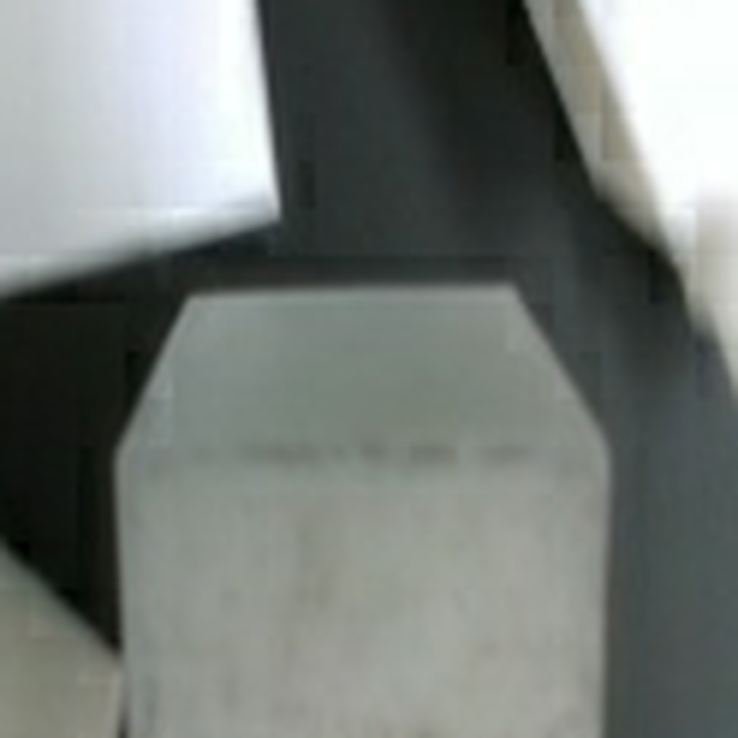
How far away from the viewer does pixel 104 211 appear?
0.474 ft

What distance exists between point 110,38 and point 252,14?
0.022 metres

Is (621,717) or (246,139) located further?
(621,717)

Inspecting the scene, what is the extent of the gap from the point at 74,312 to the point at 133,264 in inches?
0.42

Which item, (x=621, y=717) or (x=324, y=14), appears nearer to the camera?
(x=324, y=14)

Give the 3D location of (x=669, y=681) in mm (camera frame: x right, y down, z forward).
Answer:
(51, 30, 166)

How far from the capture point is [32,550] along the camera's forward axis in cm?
15.1

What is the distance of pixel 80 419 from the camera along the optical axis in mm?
149

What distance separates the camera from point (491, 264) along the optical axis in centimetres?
15.3

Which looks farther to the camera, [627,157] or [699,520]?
[699,520]

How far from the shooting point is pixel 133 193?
0.475 feet

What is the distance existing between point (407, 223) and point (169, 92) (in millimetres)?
39

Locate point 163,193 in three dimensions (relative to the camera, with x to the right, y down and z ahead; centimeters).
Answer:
(-3.2, -1.6, 14.5)

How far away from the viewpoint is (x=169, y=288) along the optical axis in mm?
147

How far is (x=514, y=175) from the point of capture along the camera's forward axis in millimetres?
151

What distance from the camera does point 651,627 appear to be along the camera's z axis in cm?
16.4

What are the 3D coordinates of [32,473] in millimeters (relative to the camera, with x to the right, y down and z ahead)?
(-55, 10, 149)

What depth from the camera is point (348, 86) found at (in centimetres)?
14.7

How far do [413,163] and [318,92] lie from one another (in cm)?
1.6

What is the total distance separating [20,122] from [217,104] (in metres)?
0.030
